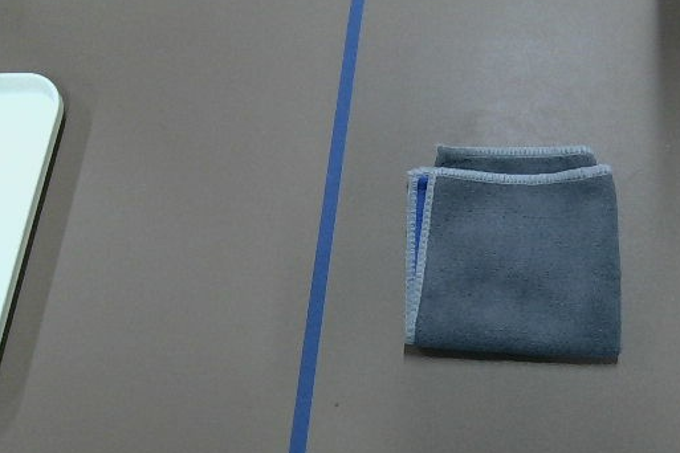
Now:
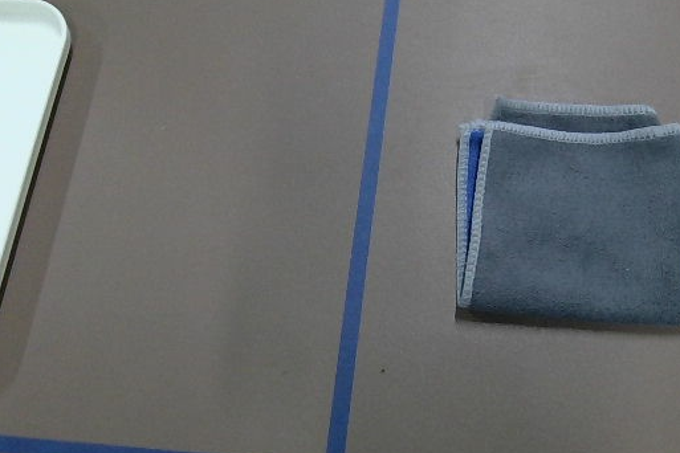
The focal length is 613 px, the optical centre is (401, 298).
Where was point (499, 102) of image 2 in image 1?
[441, 150]
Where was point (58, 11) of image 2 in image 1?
[52, 83]
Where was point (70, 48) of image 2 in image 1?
[63, 116]
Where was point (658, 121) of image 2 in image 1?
[594, 159]
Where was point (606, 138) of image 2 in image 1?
[544, 178]
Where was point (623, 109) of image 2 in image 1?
[561, 149]
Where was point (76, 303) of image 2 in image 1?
[68, 348]
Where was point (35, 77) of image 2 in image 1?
[32, 143]
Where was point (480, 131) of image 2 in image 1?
[426, 177]
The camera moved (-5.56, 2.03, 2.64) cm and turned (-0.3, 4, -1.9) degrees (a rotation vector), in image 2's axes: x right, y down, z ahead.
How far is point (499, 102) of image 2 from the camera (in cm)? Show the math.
Match in image 1: (441, 150)
Lens distortion: small
With the camera's turn undone = (441, 150) rotated by (0.3, -4, 1.9) degrees = (403, 148)
Parallax in x = 403 − 499 = -96 px
Pixels from centre = 403 − 401 = 2 px
Depth = (focal length × move right − pixels from centre × move ahead) / parallax = (613 × (-5.56) − 2 × 2.64) / (-96) = (-3408.28 − 5.28) / (-96) = -3413.56 / (-96) = 35.6 cm
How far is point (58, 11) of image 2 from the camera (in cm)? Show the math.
Match in image 1: (52, 83)
Lens distortion: small
With the camera's turn undone = (52, 83) rotated by (0.3, -4, 1.9) degrees = (0, 57)
Parallax in x = 0 − 58 = -58 px
Pixels from centre = 0 − 401 = -401 px
Depth = (focal length × move right − pixels from centre × move ahead) / parallax = (613 × (-5.56) − (-401) × 2.64) / (-58) = (-3408.28 − (-1058.64)) / (-58) = -2349.64 / (-58) = 40.5 cm
